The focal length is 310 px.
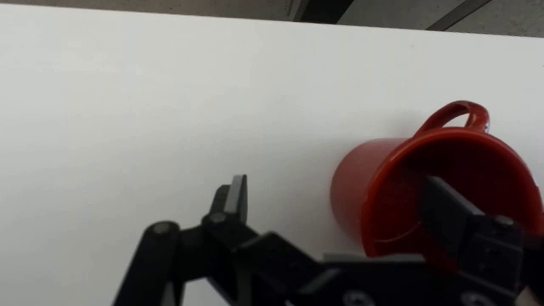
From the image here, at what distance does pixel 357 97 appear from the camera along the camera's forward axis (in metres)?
0.233

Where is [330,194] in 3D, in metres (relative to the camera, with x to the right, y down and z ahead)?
(0.043, 0.030, 0.234)

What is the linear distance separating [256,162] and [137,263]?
0.477 feet

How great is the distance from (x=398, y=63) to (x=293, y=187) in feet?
0.399

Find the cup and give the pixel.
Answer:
(355,182)

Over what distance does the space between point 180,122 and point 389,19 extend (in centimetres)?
107.2

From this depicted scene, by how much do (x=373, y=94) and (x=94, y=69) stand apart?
0.203 meters

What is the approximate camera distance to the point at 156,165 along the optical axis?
0.225 m

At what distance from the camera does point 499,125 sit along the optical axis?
242 millimetres

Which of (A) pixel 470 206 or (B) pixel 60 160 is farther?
(B) pixel 60 160

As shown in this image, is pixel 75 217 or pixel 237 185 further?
pixel 75 217

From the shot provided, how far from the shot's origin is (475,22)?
3.818 feet

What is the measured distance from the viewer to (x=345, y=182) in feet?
0.655

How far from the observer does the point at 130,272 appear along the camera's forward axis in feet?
0.283

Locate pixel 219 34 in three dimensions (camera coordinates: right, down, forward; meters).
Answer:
(-0.039, -0.086, 0.225)

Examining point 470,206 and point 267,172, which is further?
point 267,172

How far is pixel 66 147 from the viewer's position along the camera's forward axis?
0.724 feet

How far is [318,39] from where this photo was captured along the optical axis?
230 millimetres
